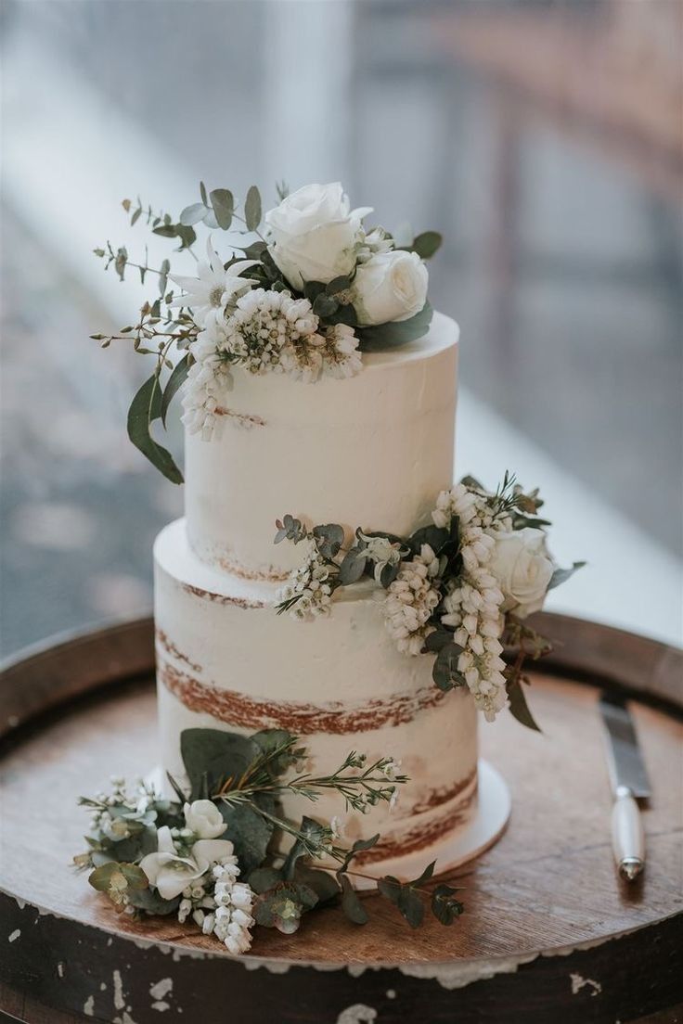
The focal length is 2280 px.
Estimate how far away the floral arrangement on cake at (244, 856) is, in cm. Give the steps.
Edge pixels: (81, 797), (461, 912)
Real size ≈ 22.8 cm
Apparent size = √((461 − 81)² + (912 − 797)²) = 397 px
Distance = focal length × real size / apparent size = 2280 × 22.8 / 397 = 130.9 cm
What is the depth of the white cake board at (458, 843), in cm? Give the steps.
Edge pixels: (358, 890), (496, 771)
Real size ≈ 11.0 cm
Apparent size = √((496 − 358)² + (890 − 771)²) = 182 px
Distance = focal length × real size / apparent size = 2280 × 11.0 / 182 = 137.8 cm
